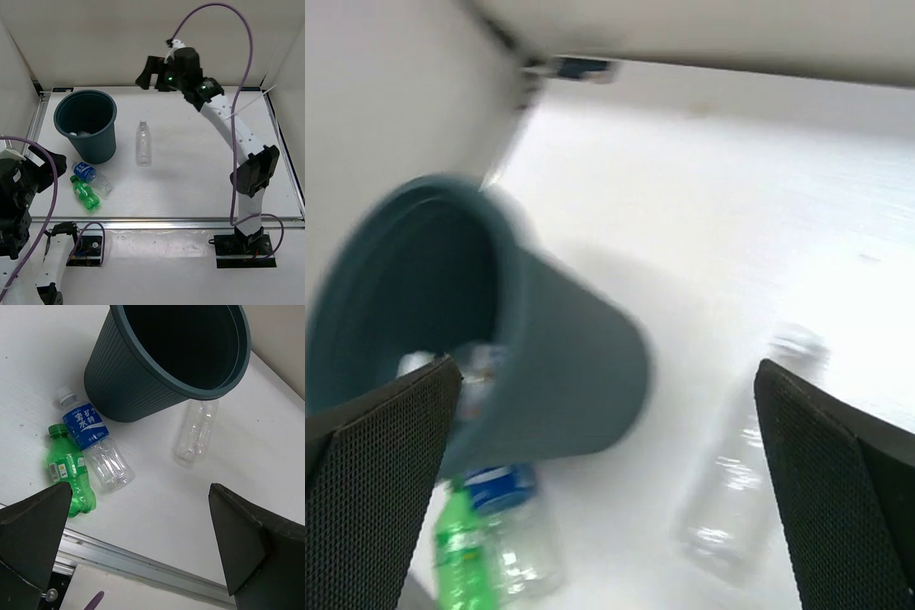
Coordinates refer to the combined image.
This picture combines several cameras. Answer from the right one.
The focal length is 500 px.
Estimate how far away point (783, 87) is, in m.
0.523
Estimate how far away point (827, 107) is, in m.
0.494
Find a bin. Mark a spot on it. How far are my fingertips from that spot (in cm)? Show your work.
Where the fingertips would meet: pixel (605, 368), depth: about 14.9 cm
Bin: pixel (565, 368), depth: about 35.4 cm
Ahead = object depth - fingertip depth = 35.4 - 14.9 = 20.5 cm
Right of the fingertips: about -3.8 cm
Down from the fingertips: about 2.3 cm
Straight-line distance = sqrt(ahead^2 + right^2 + down^2) = sqrt(20.5^2 + (-3.8)^2 + 2.3^2) = 21.0 cm
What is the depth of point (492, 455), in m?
0.330
